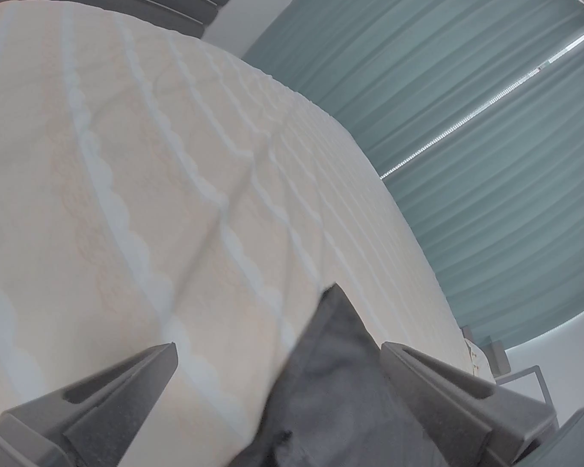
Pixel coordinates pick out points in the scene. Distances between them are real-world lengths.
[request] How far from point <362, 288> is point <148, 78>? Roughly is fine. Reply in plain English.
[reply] 37 centimetres
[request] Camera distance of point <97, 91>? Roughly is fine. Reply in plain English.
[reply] Around 13 centimetres.
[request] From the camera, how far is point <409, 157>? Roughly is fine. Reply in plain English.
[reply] I'd say 135 centimetres.
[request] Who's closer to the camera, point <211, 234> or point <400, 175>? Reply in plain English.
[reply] The nearer one is point <211, 234>.
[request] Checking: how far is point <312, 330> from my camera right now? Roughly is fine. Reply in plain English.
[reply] It's 18 centimetres away.
